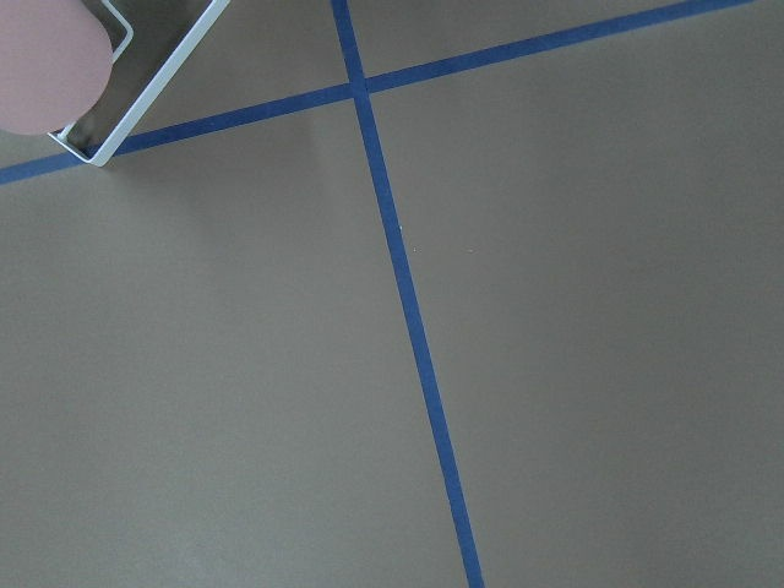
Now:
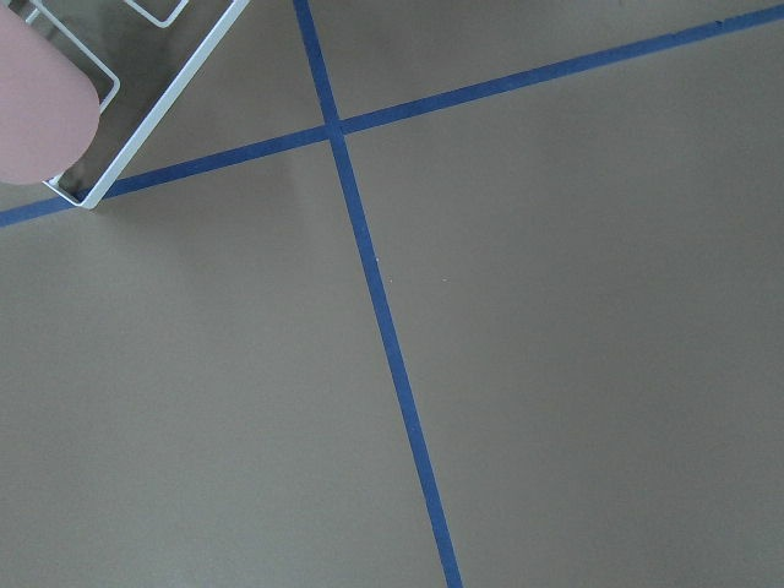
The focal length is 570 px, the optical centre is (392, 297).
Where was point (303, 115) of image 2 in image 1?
[326, 72]
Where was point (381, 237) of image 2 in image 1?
[405, 203]
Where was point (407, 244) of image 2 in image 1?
[432, 212]
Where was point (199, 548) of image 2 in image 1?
[207, 523]
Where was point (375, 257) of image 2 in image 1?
[398, 225]
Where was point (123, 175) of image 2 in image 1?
[134, 131]
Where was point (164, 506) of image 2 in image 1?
[172, 479]
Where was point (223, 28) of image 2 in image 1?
out of view
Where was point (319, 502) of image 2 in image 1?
[333, 479]
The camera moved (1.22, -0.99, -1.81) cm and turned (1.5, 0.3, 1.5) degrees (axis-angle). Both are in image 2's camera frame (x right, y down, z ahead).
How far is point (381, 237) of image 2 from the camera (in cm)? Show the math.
In image 1: (405, 203)
Lens distortion: small
With the camera's turn undone = (405, 203) rotated by (-1.5, -0.3, -1.5) degrees = (400, 218)
Shift in x = 400 - 381 = 19 px
Pixels from centre = 400 - 392 = 8 px
Depth = (focal length · move right - pixels from centre · move ahead) / shift = (570 · 1.22 - 8 · (-1.81)) / 19 = (695.4 - (-14.48)) / 19 = 709.88 / 19 = 37.4 cm
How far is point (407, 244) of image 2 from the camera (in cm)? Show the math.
In image 1: (432, 212)
Lens distortion: small
With the camera's turn undone = (432, 212) rotated by (-1.5, -0.3, -1.5) degrees = (427, 226)
Shift in x = 427 - 407 = 20 px
Pixels from centre = 427 - 392 = 35 px
Depth = (focal length · move right - pixels from centre · move ahead) / shift = (570 · 1.22 - 35 · (-1.81)) / 20 = (695.4 - (-63.35)) / 20 = 758.75 / 20 = 37.9 cm
